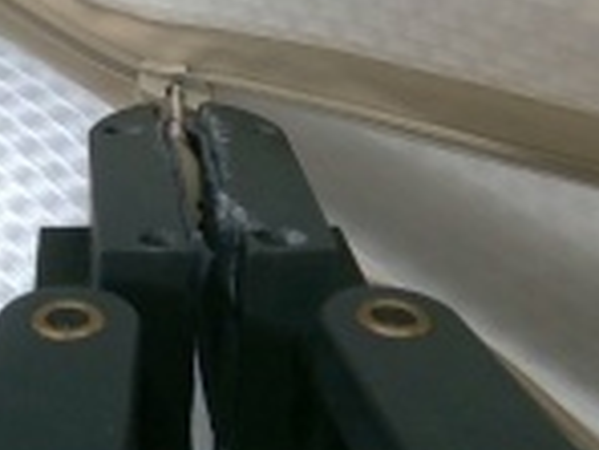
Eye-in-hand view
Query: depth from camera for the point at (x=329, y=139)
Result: 113 millimeters.
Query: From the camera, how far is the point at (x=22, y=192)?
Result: 117 millimeters.
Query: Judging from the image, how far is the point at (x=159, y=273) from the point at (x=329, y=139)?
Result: 43 millimeters.
